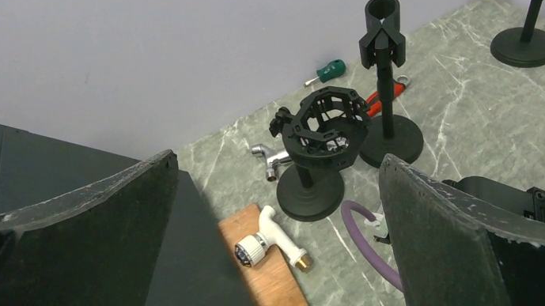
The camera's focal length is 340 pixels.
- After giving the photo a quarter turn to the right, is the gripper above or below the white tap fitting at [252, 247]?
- Below.
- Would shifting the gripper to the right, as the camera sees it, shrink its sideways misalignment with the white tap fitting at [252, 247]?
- No.
